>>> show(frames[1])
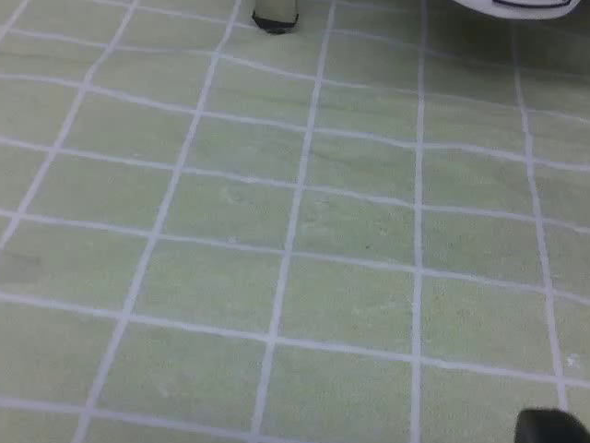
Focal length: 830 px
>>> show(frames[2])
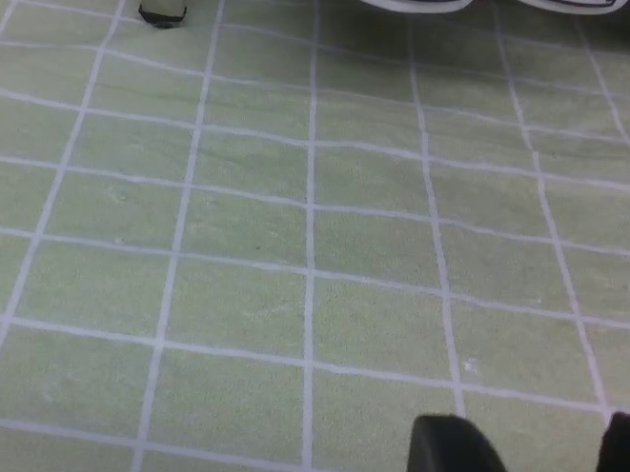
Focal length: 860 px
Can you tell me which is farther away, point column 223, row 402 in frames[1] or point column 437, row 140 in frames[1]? I think point column 437, row 140 in frames[1].
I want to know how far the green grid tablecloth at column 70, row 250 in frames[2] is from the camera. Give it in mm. Its depth is about 288 millimetres.
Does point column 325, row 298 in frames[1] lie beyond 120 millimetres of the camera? yes
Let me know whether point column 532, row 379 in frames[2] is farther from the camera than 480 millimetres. no
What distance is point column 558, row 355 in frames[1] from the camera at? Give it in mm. 278 millimetres.
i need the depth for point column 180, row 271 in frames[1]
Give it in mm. Estimated at 289 millimetres.
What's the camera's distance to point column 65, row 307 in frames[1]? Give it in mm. The camera is 273 millimetres from point column 65, row 307 in frames[1].
